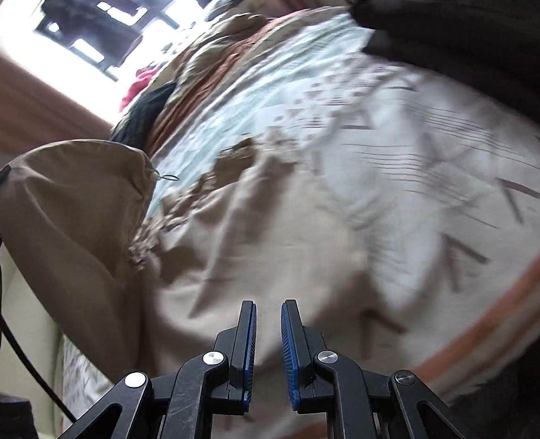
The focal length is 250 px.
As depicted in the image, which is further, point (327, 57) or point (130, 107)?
point (130, 107)

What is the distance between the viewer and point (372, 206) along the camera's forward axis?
21.6 cm

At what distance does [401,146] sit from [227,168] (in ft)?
0.818

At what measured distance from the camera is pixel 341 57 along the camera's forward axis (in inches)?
15.42

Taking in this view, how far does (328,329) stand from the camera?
17.9 centimetres

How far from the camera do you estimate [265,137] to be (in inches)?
15.59

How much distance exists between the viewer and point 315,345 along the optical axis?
82mm

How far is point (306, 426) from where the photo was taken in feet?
0.509

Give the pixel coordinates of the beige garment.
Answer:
(76,208)

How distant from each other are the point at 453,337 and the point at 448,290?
0.110ft

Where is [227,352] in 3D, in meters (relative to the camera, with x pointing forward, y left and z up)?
(0.079, 0.015, -0.046)

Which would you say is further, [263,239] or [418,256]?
[263,239]

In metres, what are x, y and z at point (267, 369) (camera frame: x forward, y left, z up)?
(0.199, 0.001, -0.132)

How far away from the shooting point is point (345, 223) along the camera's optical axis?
221 mm

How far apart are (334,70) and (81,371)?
95.6cm

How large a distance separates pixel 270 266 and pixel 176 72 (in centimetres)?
136.5

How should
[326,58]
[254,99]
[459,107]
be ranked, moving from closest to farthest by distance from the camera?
[459,107], [326,58], [254,99]

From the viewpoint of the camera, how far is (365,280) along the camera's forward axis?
0.179 metres
